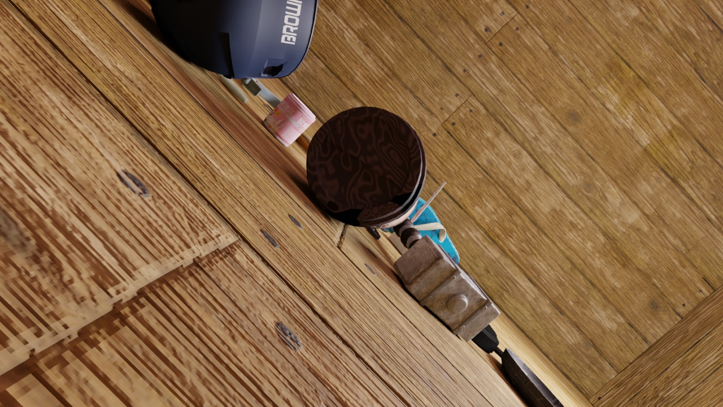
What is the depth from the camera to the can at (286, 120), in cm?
94.6
